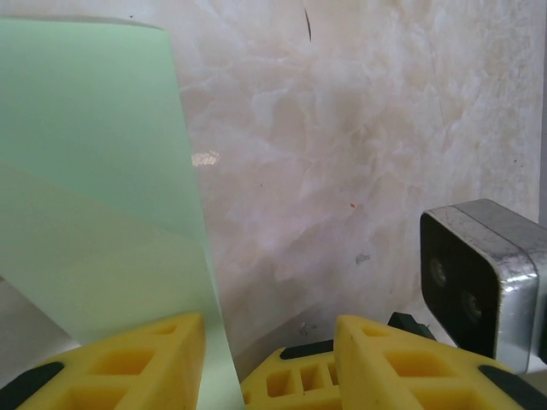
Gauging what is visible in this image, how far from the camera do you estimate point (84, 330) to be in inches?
3.54

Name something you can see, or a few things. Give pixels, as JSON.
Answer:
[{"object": "paper", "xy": [94, 188]}]

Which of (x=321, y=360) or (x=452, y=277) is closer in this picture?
(x=452, y=277)

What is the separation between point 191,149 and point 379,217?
12.8 centimetres

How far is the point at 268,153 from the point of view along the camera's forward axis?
140 mm

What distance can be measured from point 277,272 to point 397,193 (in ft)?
0.349

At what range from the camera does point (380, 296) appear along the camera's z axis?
20.8 centimetres

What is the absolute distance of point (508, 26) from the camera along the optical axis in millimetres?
328

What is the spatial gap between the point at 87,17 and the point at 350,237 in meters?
0.148

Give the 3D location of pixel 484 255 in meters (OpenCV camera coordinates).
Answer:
(0.052, 0.012, 0.080)

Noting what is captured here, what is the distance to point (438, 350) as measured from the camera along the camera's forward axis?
2.74 inches

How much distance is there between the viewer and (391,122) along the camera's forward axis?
201 mm

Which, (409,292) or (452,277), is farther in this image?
(409,292)

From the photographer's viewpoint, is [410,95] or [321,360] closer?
[321,360]

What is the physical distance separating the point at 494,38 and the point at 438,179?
0.554 ft

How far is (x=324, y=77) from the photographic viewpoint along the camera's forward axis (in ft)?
0.523

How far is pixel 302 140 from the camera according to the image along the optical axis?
0.502 feet

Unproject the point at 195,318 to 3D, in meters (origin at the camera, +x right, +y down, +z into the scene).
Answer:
(-0.019, 0.028, 0.086)
